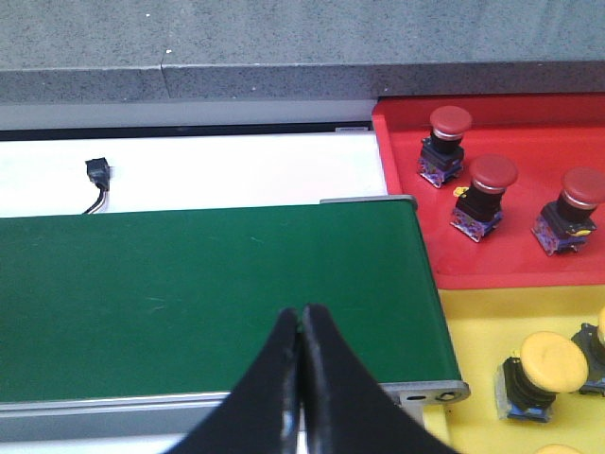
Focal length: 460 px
### Find the distance between point 273,437 and the camera. Report lengths in inches. Digits only.
2.5

### Find the distance between point 152,406 and the camera. Report lengths in inches. Digits only.
11.1

### Find the distance between point 558,93 and the camera. Report lengths in inches. Digits only.
19.4

### Find the distance between point 514,78 and the camera. Report lengths in inches. Digits only.
18.7

### Find the distance between point 91,379 and the camera. Report lengths in inches. Digits only.
11.3

### Find the distance between point 18,98 and the camera. Report lengths in inches. Digits only.
19.3

### Please verify whether the lens is less than 7 inches from point 27,372. Yes or no?
No

### Roughly how far is point 27,372 from point 152,406 in the actual scene, in inches? Digits only.
3.2

